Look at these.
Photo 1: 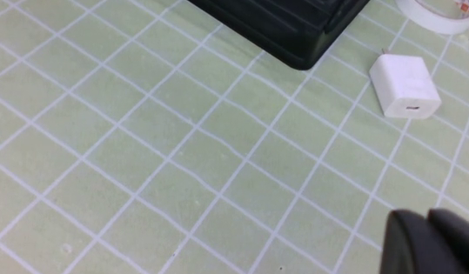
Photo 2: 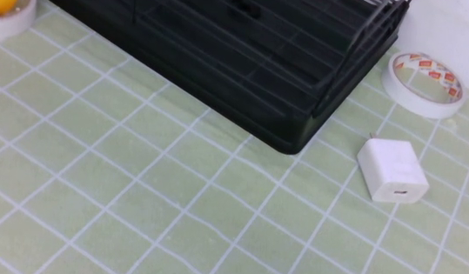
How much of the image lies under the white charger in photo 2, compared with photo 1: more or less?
less
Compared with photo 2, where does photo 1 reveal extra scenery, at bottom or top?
bottom
